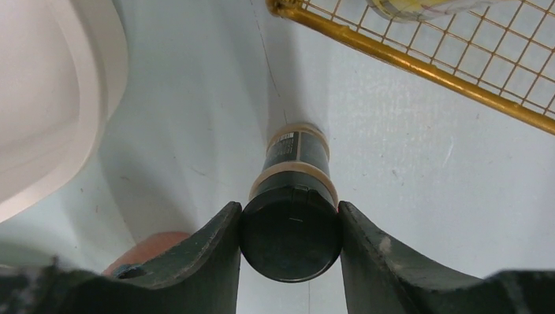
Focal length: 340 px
i need the depth for the spot at pixel (217,52)
1. 11 centimeters
2. 21 centimeters
Answer: 2
How far does the spot at pixel (390,97) sit from the spot at pixel (126,196)?
1. 11 centimeters
2. 61 centimeters
3. 34 centimeters
4. 20 centimeters
Answer: 4
how far away is the spot at pixel (217,52) from the spot at pixel (72,170)
1. 10 centimeters
2. 45 centimeters
3. 28 centimeters
4. 17 centimeters
Answer: 1
Relative to the spot at pixel (72,170), how far back does the spot at pixel (509,182) sit?
1. 14 centimeters
2. 7 centimeters
Answer: 2
In this image, is the spot at pixel (126,196) over 20 centimeters away from the camera?
1. Yes
2. No
Answer: 1
i need the depth for the spot at pixel (501,74)
1. 50 centimeters
2. 20 centimeters
3. 31 centimeters
Answer: 2
Estimate the camera's range to the spot at pixel (492,27).
1. 35 centimeters
2. 19 centimeters
Answer: 2
